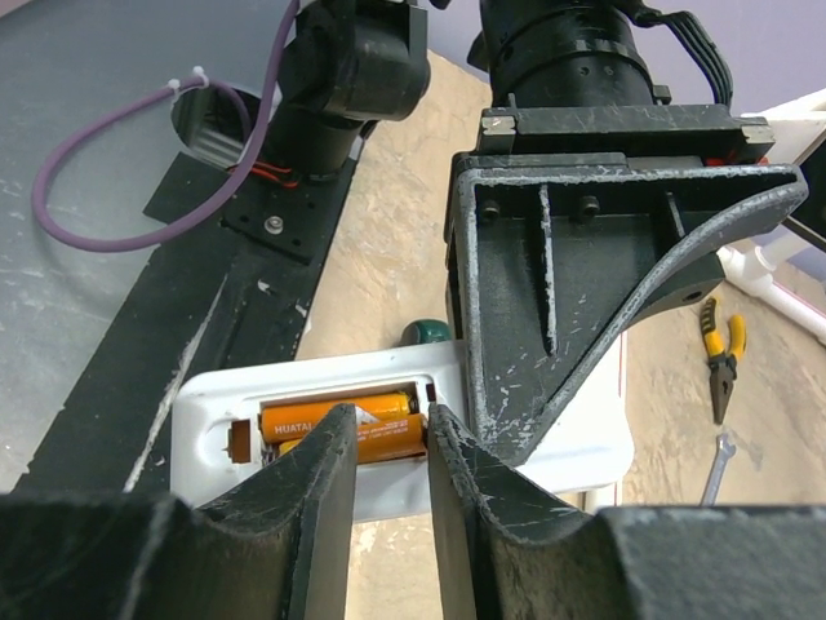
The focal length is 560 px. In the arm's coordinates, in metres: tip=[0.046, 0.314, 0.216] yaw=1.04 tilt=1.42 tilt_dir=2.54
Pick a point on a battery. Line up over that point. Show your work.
Battery: at (288, 420)
Where the gripper would land: (388, 420)
Offset right in the image ≈ -0.023 m
Offset up in the image ≈ 0.003 m
Image right, in the arm's axes = (cos(yaw), sin(yaw)) = (cos(1.04), sin(1.04)) = (0.506, 0.862)
Image up, in the arm's axes = (-sin(yaw), cos(yaw)) = (-0.862, 0.506)
Move = offset right × image right + offset up × image up = -0.023 × (0.506, 0.862) + 0.003 × (-0.862, 0.506) = (-0.014, -0.018) m
Target = tip + move = (0.046, 0.314) + (-0.014, -0.018) = (0.032, 0.296) m
Length of the move = √((-0.014)² + (-0.018)²) = 0.023 m
Lined up to begin with (within 0.02 m)? 0.023 ≥ 0.02, so no
